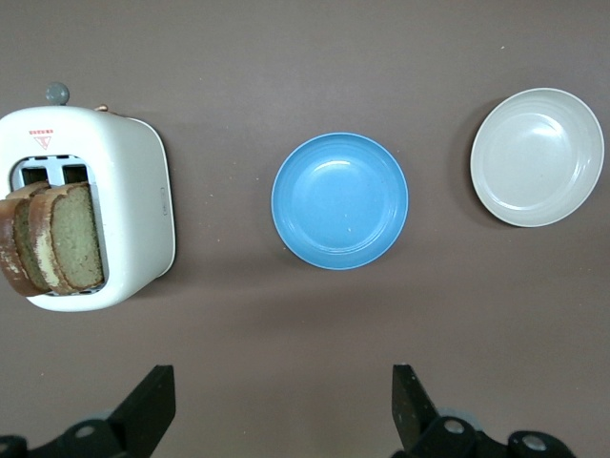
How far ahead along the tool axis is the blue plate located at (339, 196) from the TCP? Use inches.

15.5 in

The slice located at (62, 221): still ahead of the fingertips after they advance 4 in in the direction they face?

yes

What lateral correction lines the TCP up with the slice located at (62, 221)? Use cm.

22.5 cm to the left

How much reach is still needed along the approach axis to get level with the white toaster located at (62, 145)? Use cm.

22.4 cm

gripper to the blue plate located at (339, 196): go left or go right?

right

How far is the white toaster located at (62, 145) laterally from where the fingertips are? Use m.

0.243 m to the left

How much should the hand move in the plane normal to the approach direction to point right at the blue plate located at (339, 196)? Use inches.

2.2 in to the right, then 3.3 in up

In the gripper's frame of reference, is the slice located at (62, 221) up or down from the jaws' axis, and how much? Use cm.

5.6 cm up

